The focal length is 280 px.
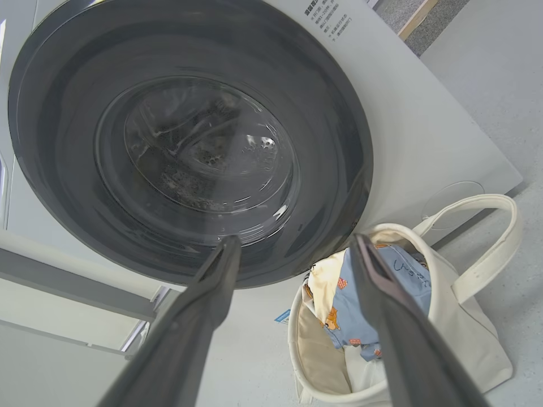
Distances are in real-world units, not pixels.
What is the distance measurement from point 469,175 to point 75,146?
0.59 m

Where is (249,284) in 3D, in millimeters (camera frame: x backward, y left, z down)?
(-550, 43, 160)

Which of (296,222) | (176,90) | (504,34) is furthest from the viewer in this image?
(504,34)

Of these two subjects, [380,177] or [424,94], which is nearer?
[424,94]

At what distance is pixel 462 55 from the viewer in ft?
2.47

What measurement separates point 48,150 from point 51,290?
192.5 centimetres

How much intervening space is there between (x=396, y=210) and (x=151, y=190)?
42.0 cm

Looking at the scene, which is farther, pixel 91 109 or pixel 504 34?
pixel 504 34

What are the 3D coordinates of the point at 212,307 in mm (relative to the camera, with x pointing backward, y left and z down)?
(-78, 16, 29)

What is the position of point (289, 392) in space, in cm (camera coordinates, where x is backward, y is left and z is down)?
(-73.5, -4.6, 50.8)

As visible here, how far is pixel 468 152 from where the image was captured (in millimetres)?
395

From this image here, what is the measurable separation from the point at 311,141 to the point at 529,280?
403 mm

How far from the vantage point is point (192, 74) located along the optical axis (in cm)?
33.7

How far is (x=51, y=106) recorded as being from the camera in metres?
0.34

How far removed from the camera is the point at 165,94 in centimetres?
37.7

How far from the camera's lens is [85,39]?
0.29m

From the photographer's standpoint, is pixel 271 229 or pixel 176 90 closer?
pixel 176 90

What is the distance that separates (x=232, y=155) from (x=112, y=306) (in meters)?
2.11

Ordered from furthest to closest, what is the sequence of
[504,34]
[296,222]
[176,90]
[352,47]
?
1. [504,34]
2. [296,222]
3. [176,90]
4. [352,47]

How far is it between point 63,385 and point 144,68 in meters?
2.01

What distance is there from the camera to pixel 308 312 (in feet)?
1.79

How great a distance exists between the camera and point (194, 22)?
27.8 cm

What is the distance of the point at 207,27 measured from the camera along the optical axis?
280mm
